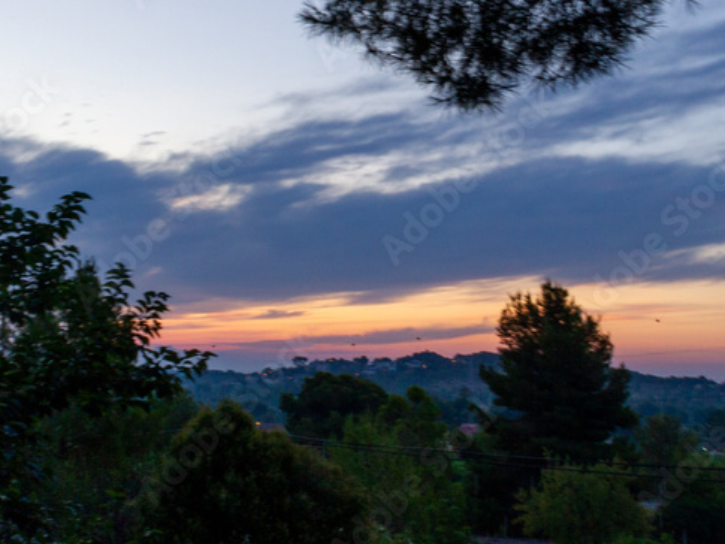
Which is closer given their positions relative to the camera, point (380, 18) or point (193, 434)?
point (380, 18)

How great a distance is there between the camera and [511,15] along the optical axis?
4.75m

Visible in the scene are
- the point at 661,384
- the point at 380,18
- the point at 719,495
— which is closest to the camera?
the point at 380,18

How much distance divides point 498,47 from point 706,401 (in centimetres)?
7390

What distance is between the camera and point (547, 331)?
42091 mm

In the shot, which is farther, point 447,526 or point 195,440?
point 447,526

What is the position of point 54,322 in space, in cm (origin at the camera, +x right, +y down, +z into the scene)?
(-196, 32, 544)

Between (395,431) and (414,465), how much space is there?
9227mm

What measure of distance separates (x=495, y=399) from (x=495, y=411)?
15.3 ft

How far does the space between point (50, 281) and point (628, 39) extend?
355 centimetres

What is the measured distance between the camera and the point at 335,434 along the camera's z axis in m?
49.1

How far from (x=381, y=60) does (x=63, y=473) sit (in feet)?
46.5

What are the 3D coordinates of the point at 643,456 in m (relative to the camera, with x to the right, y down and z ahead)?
(14.10, 9.26, 45.85)

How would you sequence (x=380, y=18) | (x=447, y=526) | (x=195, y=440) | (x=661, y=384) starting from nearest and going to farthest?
(x=380, y=18) < (x=195, y=440) < (x=447, y=526) < (x=661, y=384)

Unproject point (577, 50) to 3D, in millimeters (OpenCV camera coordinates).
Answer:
(1156, -1204, 4745)

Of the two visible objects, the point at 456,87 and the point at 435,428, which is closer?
the point at 456,87

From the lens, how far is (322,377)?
5279 centimetres

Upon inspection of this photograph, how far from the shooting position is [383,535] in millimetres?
14129

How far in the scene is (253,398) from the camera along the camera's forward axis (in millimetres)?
71000

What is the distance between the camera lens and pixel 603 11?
15.4 feet

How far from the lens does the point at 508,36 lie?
4780 mm

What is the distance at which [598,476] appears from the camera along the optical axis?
99.9 ft

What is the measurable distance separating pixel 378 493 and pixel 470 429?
126 feet
